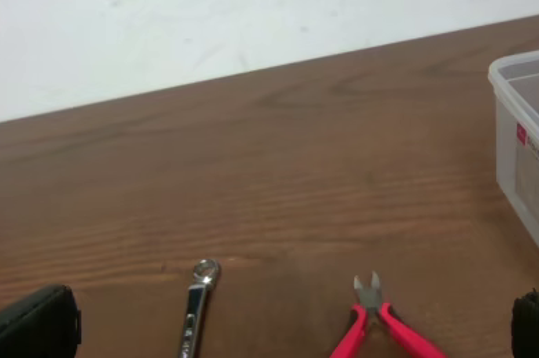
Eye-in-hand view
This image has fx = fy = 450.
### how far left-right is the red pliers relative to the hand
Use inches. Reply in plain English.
Maybe 1.9 inches to the right.

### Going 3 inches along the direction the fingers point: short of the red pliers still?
Yes.

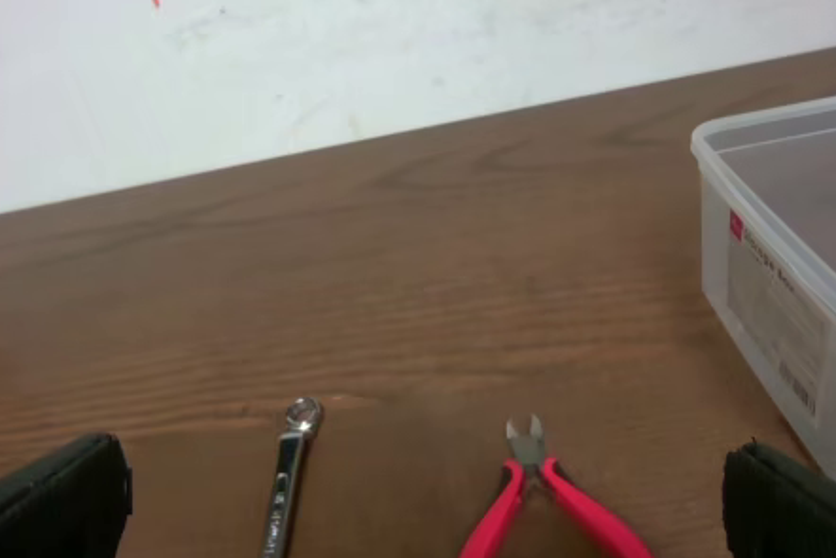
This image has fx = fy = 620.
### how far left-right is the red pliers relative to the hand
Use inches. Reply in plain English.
Maybe 1.9 inches to the right.

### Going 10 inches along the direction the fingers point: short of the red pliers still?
No.

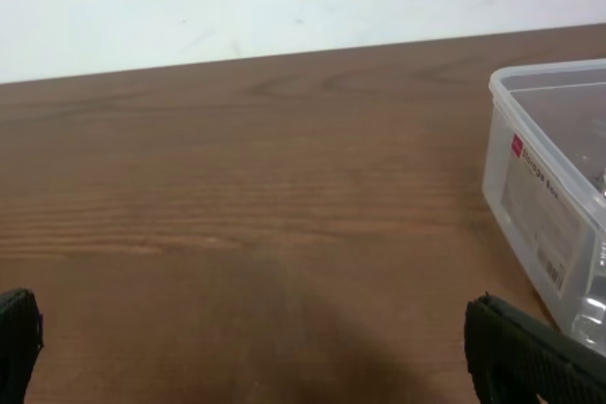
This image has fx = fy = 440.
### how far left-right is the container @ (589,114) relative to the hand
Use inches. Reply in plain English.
Maybe 9.3 inches to the right.

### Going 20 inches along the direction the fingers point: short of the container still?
No.

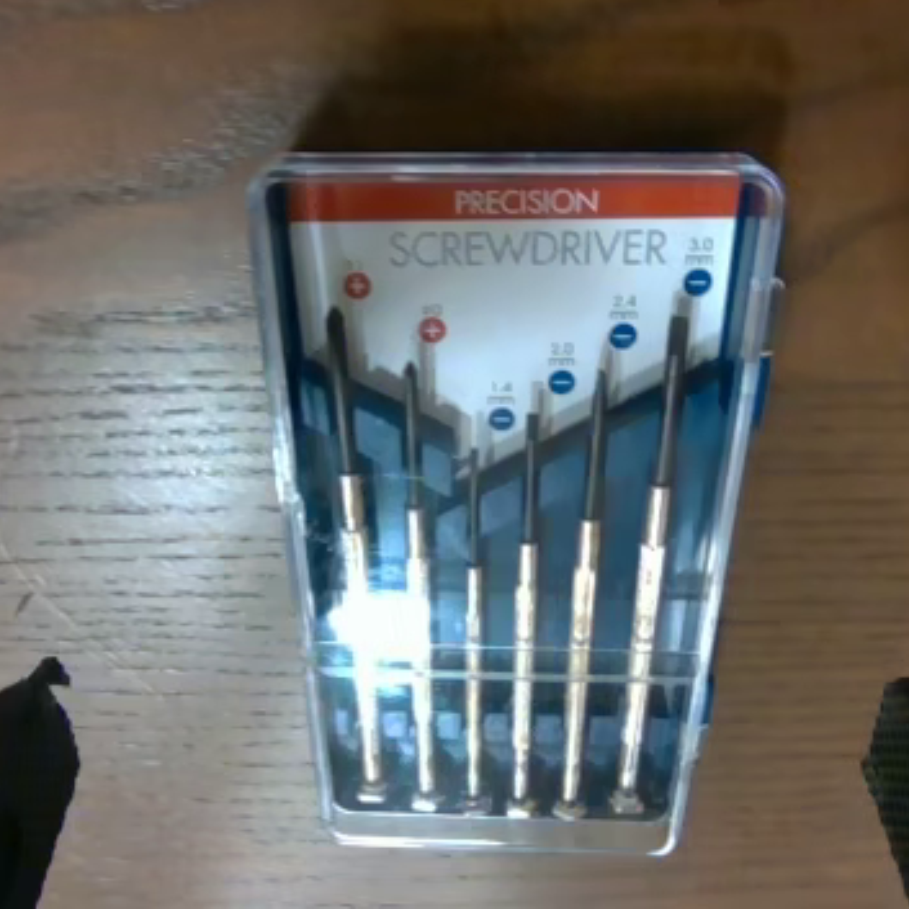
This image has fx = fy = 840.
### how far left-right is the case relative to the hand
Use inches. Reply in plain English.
Maybe 0.3 inches to the right.

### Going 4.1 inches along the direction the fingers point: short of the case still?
No.

